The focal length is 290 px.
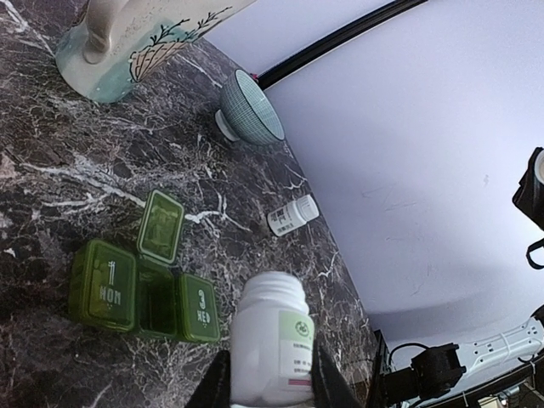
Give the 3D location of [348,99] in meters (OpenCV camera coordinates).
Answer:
(0.210, -0.268, 0.685)

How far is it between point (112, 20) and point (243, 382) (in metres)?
0.156

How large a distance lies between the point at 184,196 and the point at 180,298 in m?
0.107

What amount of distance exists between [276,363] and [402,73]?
75.2cm

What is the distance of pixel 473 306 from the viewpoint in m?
0.551

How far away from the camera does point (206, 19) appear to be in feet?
0.514

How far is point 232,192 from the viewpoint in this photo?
0.315 m

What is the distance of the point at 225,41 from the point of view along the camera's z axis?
1.855 feet

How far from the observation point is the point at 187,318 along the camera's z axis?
5.69 inches

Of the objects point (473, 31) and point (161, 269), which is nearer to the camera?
point (161, 269)

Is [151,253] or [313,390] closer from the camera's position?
[313,390]

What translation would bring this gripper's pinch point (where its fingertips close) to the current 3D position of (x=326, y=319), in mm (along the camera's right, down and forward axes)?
(84, 105, 289)

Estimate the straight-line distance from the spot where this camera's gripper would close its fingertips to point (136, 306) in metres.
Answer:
0.072

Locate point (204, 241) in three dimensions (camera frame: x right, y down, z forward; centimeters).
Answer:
(-4.9, 3.0, 23.4)

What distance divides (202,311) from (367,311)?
2.022 feet

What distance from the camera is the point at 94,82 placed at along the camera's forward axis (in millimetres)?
168

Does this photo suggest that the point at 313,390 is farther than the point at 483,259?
No

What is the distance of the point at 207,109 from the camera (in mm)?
359

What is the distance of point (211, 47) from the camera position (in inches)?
19.88

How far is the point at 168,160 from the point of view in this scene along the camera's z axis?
0.788 ft

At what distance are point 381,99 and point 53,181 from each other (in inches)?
27.70

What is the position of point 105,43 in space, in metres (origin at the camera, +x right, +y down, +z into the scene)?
(-0.091, -0.092, 0.132)

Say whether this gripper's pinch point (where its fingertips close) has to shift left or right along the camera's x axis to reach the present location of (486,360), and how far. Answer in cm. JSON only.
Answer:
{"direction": "right", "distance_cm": 37.2}

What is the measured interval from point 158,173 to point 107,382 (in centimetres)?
15.8

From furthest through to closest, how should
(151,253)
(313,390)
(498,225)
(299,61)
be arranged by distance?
(299,61) → (498,225) → (151,253) → (313,390)

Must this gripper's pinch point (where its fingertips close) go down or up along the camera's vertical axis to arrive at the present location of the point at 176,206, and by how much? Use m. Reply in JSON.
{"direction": "up", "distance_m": 0.053}

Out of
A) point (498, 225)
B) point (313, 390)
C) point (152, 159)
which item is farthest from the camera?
point (498, 225)
